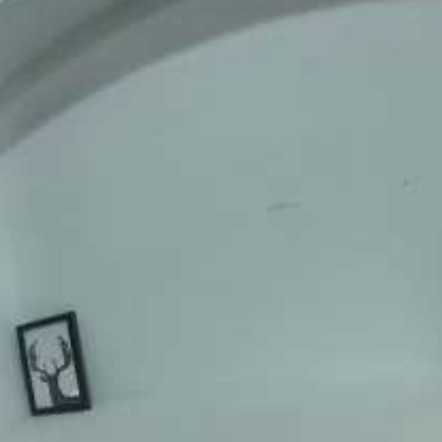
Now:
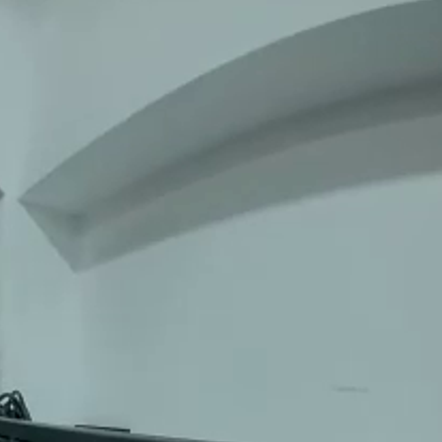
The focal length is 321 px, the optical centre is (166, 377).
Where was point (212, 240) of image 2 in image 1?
[121, 96]
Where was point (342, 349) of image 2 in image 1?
[271, 172]
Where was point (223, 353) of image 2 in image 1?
[154, 204]
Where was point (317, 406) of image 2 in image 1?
[257, 232]
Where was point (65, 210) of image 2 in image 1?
out of view
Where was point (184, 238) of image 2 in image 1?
[91, 101]
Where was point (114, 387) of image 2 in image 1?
[47, 275]
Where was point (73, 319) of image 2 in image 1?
out of view
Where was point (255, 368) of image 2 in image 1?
[189, 210]
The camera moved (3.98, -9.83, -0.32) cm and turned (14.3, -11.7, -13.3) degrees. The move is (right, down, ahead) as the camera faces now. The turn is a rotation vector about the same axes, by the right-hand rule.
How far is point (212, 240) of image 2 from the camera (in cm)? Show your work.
In image 1: (121, 96)
Lens distortion: too large to triangulate
Depth by eye ≈ 52.6 cm
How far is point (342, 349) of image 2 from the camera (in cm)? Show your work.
In image 1: (271, 172)
Lens distortion: too large to triangulate
Depth by eye ≈ 41.5 cm
